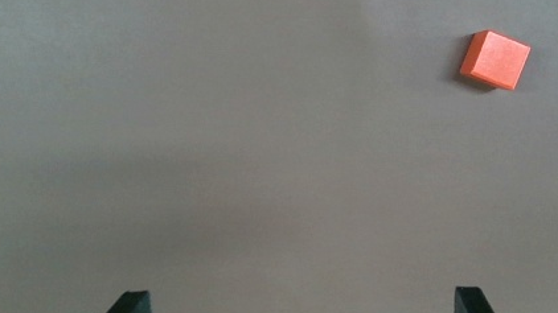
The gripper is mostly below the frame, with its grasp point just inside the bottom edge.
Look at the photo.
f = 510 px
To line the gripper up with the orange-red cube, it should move 17cm right and 8cm up.
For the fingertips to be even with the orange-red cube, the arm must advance 37cm.
